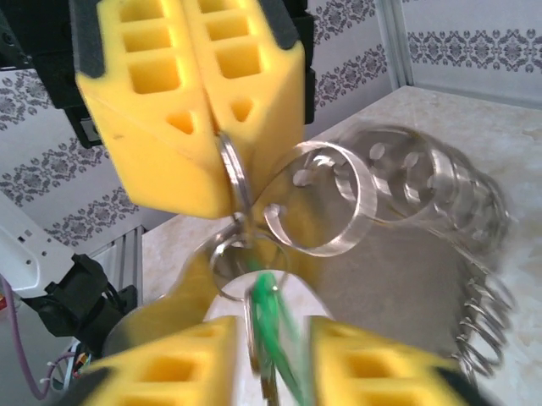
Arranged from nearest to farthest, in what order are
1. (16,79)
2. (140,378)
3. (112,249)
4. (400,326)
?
(140,378), (400,326), (16,79), (112,249)

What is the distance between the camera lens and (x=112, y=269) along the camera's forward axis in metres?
0.671

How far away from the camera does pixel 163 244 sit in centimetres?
66.2

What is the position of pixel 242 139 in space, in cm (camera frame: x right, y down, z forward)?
(-0.6, -1.3, 6.5)

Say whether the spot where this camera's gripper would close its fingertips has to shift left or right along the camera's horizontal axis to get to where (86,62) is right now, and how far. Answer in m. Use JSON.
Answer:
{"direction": "left", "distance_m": 0.041}

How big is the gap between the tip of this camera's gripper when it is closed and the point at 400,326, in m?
0.289

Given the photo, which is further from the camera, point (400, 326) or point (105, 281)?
point (105, 281)

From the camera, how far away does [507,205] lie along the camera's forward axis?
0.406 m

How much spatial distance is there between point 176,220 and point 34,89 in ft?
1.156

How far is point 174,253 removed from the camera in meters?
0.624

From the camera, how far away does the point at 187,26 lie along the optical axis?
0.080 m

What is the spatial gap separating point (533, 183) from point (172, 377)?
0.498 meters

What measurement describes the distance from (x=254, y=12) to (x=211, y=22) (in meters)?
0.012

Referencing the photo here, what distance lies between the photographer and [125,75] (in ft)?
0.232

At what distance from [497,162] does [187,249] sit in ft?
1.704

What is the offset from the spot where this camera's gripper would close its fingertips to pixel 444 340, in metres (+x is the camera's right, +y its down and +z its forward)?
(0.164, 0.092, 0.220)

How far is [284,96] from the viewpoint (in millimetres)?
73

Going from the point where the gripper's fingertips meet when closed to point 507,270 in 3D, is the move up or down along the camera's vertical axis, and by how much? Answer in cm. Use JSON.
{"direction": "down", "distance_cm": 3.1}

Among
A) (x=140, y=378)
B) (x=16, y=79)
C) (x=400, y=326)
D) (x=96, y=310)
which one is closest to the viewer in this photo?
(x=140, y=378)

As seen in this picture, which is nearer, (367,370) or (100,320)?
(367,370)

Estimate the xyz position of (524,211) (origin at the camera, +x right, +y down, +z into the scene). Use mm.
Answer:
(299, 6, 389)

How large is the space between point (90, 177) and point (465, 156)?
0.701 meters

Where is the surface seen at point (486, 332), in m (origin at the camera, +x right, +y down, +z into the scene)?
(0.200, 0.118, 0.306)

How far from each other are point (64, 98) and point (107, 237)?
2.342 feet

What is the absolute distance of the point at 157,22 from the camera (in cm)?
7.9

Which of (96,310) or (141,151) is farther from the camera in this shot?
(96,310)

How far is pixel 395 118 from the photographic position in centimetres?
68.5
